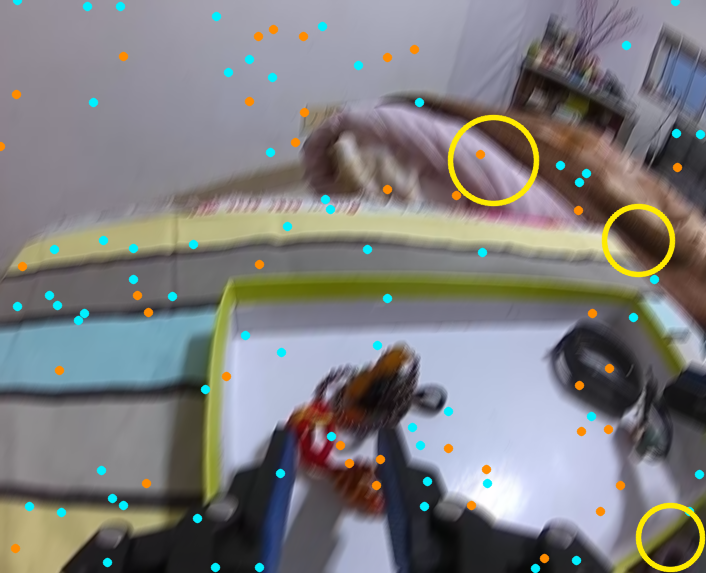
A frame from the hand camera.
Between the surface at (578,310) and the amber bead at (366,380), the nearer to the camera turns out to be the amber bead at (366,380).
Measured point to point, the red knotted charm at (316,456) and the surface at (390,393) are 3.7 cm apart.
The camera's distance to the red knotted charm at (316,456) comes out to 12.5 cm.
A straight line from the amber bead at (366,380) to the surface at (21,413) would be 16.5 cm long.
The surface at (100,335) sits 15.9 cm from the camera.
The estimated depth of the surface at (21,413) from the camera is 11.5 cm.
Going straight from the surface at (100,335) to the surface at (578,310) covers 28.5 cm.
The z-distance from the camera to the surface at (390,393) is 14.0 cm.
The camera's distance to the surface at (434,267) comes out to 24.3 cm.
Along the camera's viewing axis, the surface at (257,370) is 16.1 cm out.
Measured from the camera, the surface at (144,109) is 82.9 cm away.
